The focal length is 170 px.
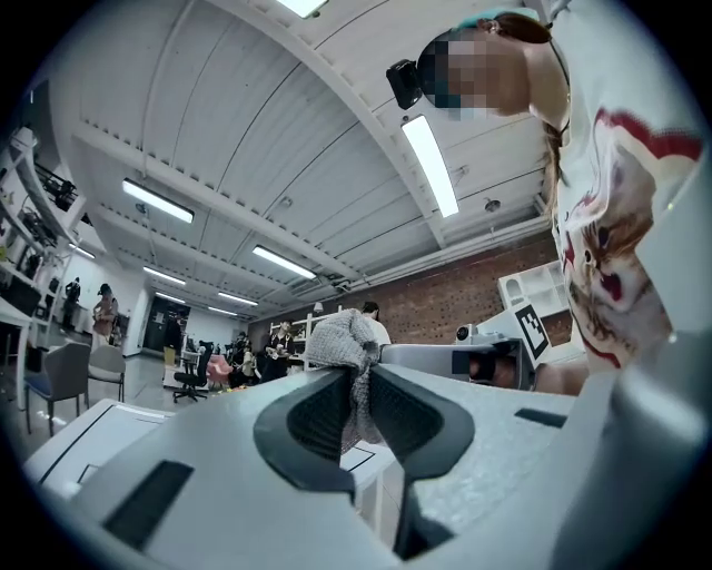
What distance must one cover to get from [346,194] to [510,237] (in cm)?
258.7

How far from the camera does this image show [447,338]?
2.471 meters

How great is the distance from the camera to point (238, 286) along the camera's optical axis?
14.999 ft

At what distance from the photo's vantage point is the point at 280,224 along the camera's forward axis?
2464 mm

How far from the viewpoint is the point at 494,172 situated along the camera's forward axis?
60.46 inches

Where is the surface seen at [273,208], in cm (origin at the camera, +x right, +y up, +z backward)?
(-121.8, 105.1, -214.6)

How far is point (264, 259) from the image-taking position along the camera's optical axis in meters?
3.374

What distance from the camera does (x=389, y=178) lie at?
1.820m

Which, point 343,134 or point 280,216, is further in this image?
point 280,216

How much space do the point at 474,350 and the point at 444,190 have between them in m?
1.911

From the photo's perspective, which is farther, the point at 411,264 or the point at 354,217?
the point at 411,264

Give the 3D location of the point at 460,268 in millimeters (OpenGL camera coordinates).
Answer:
(1796, 231, -2694)

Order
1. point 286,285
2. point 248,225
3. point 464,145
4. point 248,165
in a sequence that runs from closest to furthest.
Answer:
point 464,145 → point 248,165 → point 248,225 → point 286,285

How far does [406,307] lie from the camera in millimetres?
3105

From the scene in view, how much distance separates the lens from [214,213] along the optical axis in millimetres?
2060

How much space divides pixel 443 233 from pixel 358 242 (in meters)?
1.493

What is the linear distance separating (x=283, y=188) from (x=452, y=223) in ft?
8.355

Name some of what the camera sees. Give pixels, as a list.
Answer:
- cloth (340,342)
